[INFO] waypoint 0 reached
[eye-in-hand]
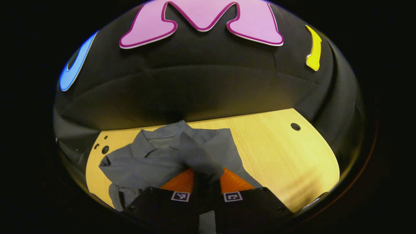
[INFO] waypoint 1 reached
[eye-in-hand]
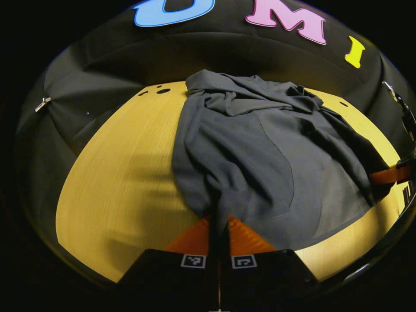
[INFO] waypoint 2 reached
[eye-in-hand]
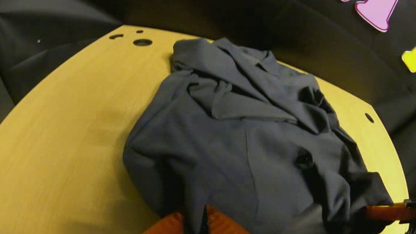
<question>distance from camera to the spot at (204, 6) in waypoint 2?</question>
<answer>44 cm</answer>
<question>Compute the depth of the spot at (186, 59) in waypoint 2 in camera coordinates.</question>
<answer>34 cm</answer>
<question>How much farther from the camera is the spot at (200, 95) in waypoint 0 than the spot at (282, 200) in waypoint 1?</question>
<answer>12 cm</answer>
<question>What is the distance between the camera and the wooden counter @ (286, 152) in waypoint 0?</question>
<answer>24 cm</answer>
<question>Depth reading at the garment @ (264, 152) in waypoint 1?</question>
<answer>20 cm</answer>
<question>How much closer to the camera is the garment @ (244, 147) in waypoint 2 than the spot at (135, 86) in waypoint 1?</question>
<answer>26 cm</answer>
